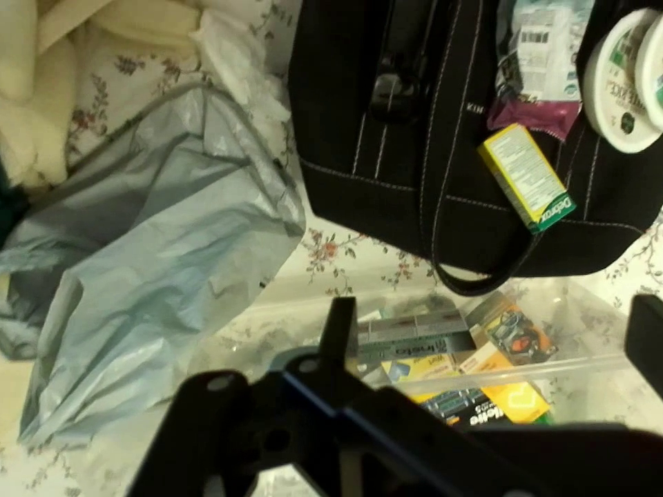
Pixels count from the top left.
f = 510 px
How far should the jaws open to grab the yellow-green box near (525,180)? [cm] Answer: 5.3
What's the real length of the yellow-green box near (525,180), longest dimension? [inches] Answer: 4.1
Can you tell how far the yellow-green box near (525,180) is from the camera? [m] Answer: 0.492
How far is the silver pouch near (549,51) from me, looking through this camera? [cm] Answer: 45.4
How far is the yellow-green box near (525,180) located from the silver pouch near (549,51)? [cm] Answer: 11.7
